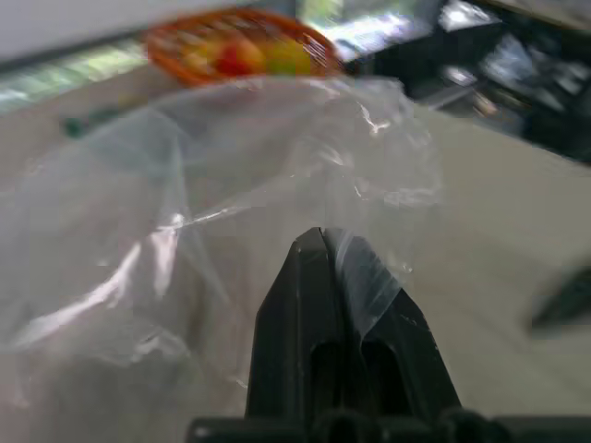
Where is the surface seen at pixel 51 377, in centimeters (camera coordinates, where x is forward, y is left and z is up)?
(16.4, 11.1, -7.0)

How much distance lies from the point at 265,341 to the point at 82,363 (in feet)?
0.477

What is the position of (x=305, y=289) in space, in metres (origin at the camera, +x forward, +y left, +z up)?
(0.069, -0.002, -0.012)

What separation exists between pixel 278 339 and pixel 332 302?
0.48 inches

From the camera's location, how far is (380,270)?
0.072 metres

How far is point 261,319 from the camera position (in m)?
0.065

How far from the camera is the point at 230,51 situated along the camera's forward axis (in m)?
0.422

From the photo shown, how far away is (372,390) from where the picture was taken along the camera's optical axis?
0.190ft

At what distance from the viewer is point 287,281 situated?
7.3cm

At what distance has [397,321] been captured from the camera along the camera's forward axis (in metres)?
0.063

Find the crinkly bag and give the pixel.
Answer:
(276,166)

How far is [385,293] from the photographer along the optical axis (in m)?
0.068

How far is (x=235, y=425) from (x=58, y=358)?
0.165 metres

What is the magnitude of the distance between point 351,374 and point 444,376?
0.049 ft

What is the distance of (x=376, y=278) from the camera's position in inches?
2.77
